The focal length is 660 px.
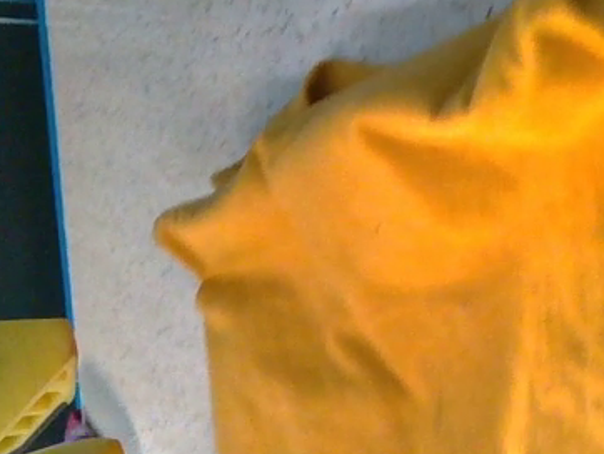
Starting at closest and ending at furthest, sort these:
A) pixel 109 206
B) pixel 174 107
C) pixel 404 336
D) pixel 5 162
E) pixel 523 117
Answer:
1. pixel 523 117
2. pixel 404 336
3. pixel 174 107
4. pixel 109 206
5. pixel 5 162

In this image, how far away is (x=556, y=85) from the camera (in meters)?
0.111

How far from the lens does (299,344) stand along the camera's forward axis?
0.227m

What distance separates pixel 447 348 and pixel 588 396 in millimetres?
46

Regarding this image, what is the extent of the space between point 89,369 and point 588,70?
577 millimetres

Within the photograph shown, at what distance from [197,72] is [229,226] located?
0.146 m

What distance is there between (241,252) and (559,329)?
0.396 ft

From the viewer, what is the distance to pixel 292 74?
26.9cm

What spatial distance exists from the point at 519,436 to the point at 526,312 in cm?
3.1

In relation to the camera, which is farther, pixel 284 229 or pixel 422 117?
pixel 284 229

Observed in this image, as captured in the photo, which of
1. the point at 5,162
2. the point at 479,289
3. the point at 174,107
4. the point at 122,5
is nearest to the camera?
the point at 479,289

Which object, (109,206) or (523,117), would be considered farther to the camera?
(109,206)

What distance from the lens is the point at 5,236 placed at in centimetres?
65.6

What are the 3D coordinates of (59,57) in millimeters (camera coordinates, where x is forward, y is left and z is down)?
(556, 195, -138)

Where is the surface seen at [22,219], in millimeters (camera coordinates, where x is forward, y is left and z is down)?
(662, 266, -7)

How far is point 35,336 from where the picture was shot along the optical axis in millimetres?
256

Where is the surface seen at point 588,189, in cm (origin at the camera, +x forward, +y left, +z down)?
(13.3, -6.1, -0.8)

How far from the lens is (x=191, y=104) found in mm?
355

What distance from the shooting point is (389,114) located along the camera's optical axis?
0.140 metres

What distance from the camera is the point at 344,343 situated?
0.698 ft

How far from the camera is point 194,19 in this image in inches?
13.31

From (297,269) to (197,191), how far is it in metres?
0.152
